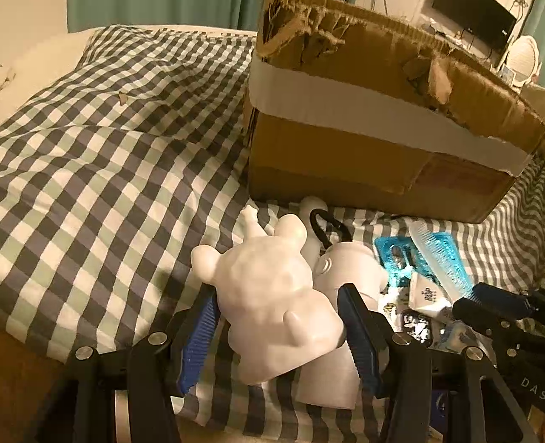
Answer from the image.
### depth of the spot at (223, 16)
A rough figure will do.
156 centimeters

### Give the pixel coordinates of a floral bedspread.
not in this picture

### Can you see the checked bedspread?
yes

